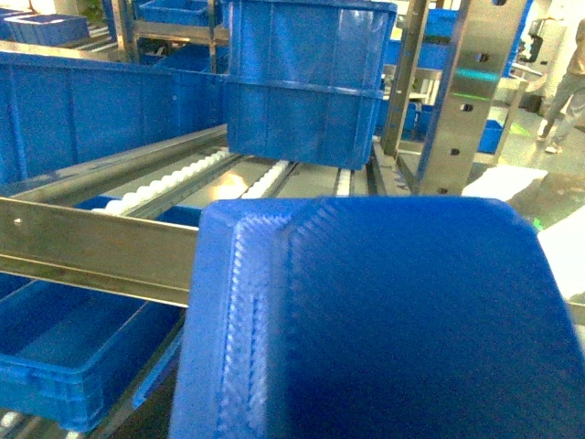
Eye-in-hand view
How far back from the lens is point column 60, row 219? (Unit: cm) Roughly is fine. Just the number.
39
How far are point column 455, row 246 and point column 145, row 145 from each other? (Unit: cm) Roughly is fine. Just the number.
76
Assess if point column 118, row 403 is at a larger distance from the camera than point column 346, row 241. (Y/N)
Y.
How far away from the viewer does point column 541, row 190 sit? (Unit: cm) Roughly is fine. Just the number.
91
